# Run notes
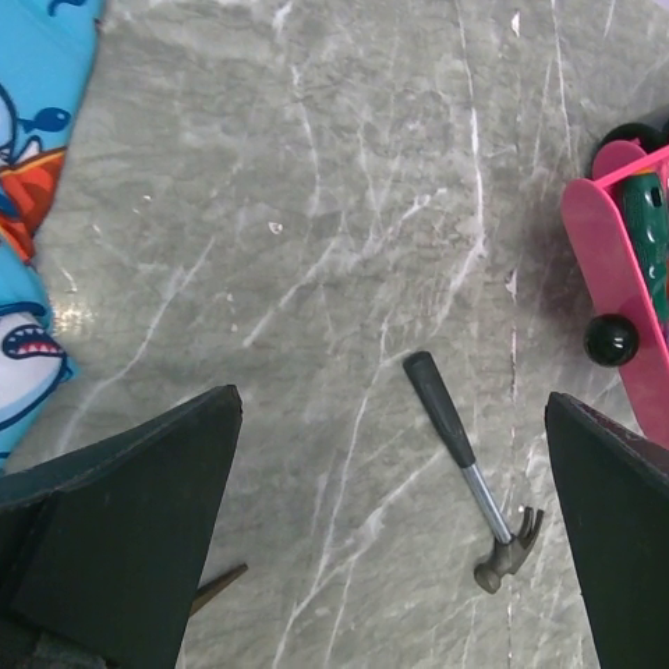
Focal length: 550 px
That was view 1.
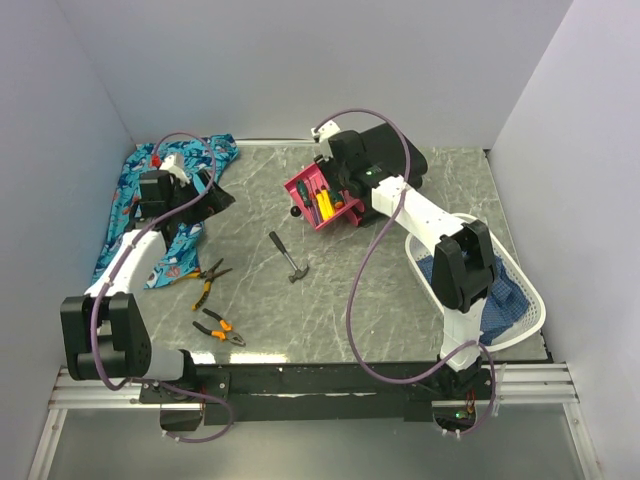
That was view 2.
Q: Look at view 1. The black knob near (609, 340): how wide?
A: 0.029 metres
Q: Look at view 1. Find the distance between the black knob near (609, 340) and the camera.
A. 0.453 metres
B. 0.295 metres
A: B
